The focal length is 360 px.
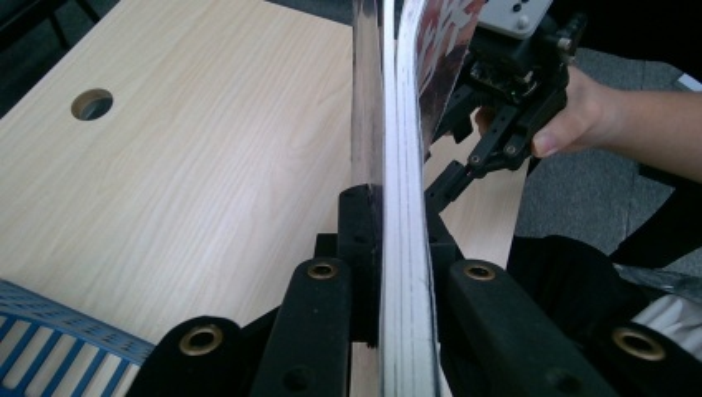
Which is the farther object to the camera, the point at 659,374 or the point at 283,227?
the point at 283,227

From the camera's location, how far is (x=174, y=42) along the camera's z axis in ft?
1.597

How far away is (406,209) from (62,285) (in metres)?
0.411

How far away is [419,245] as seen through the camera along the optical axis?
70 millimetres

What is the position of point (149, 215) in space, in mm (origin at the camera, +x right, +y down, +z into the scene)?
(-214, 18, 381)

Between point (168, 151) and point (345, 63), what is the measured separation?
0.247 meters

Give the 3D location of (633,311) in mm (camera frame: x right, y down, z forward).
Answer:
(306, 123, 387)

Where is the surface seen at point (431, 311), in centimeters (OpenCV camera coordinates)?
(1.4, 2.0, 6.4)

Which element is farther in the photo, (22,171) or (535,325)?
(22,171)

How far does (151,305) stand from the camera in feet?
1.123

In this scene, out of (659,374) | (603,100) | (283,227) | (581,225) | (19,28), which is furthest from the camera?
(581,225)

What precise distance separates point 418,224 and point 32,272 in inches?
17.26

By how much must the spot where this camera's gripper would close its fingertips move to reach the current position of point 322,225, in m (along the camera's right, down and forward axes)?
(-0.040, 0.021, 0.266)

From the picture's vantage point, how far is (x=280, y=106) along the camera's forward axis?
444 millimetres

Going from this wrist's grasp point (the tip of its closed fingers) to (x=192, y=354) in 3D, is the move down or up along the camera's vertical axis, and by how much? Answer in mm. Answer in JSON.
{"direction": "down", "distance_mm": 17}

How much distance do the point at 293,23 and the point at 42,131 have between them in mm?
341

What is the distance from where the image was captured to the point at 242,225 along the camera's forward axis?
37.8 cm

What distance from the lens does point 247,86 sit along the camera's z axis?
0.456 meters

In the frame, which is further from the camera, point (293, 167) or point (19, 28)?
point (19, 28)

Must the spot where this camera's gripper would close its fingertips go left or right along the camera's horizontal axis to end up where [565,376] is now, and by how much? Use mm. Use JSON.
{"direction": "right", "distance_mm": 20}

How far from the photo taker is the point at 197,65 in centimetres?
47.0

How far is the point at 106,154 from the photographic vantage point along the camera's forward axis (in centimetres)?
41.1

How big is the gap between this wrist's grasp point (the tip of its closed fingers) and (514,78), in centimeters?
18.5

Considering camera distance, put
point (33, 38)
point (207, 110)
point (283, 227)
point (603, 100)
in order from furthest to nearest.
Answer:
point (33, 38), point (207, 110), point (283, 227), point (603, 100)

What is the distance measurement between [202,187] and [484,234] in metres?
0.308

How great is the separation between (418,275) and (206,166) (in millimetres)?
387

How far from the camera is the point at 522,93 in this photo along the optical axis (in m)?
0.238
